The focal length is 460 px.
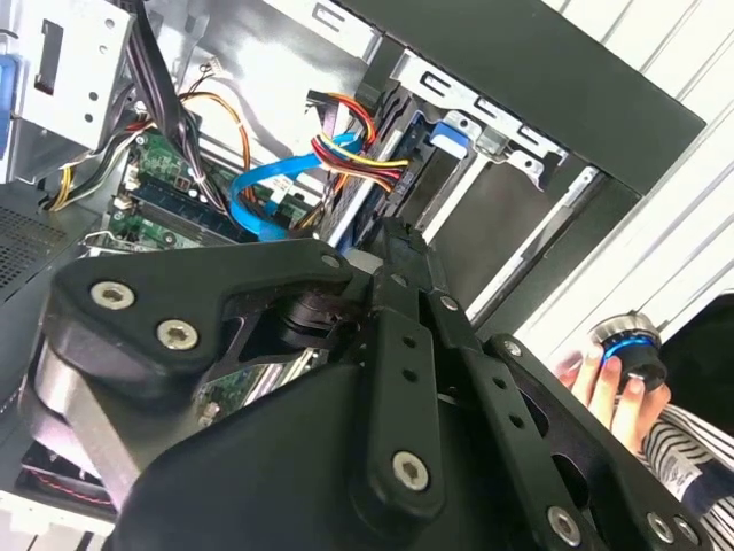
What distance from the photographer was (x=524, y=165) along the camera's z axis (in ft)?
0.67

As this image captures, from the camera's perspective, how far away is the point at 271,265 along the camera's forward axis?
98mm

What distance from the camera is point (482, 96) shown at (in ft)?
0.59

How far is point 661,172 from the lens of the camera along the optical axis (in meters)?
0.19

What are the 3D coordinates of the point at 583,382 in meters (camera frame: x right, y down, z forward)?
(0.212, 0.106, 0.440)

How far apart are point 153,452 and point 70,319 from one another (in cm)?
2.2

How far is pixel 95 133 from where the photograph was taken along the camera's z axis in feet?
0.64

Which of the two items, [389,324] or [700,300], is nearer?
[389,324]

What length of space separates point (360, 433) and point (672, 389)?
2.737 ft

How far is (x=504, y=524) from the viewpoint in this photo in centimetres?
6.9

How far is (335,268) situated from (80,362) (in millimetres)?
60

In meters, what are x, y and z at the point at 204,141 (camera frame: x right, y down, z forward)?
(-0.124, -0.102, 0.353)

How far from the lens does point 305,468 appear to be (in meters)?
0.06

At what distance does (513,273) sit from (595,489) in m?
0.14

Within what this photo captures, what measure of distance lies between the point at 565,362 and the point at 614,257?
0.13 m

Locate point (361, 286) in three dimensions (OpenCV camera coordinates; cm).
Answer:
(-0.1, 0.3, 11.8)

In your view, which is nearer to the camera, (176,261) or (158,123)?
(176,261)

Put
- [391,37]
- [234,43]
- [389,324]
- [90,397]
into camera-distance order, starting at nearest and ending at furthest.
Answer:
[90,397] < [389,324] < [391,37] < [234,43]

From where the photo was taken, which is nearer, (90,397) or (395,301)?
(90,397)

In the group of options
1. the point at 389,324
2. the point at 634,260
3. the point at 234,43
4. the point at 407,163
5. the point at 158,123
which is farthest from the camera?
the point at 634,260

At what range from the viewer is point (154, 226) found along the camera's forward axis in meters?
0.38

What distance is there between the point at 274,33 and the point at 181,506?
13.15 inches

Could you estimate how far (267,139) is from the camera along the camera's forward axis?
0.36m
